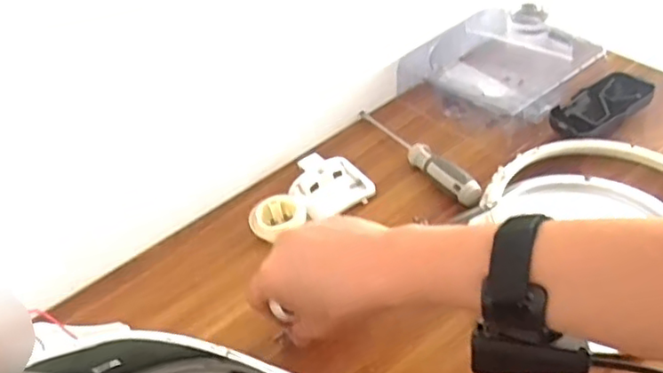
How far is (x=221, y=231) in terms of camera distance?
606 mm

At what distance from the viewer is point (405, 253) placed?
0.386m

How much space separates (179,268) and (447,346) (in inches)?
10.14

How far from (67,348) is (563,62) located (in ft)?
1.865

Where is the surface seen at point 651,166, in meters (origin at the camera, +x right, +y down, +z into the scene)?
(0.301, -0.019, 0.589)

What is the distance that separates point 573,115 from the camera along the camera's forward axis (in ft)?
2.083

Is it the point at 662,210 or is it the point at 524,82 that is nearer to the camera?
the point at 662,210

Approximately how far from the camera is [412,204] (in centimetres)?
60.6

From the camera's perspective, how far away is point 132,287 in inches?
22.75

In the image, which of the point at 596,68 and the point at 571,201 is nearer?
the point at 571,201

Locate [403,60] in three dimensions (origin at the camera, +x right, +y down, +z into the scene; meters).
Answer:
(0.082, -0.143, 0.710)

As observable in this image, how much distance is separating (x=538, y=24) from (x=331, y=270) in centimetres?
49.4

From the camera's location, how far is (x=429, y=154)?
62.2 centimetres

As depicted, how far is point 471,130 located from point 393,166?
0.105 meters

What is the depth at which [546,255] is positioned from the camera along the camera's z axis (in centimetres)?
34.3

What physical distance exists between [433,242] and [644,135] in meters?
0.399

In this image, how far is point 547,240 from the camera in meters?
0.346

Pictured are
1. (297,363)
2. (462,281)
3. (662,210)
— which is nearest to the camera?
(462,281)

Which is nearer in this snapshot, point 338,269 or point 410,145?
point 338,269

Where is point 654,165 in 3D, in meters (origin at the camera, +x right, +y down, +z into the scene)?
(0.297, -0.019, 0.575)

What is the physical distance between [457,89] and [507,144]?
0.134 meters

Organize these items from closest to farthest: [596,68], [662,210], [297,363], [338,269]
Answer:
[338,269]
[297,363]
[662,210]
[596,68]

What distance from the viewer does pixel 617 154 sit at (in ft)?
1.943
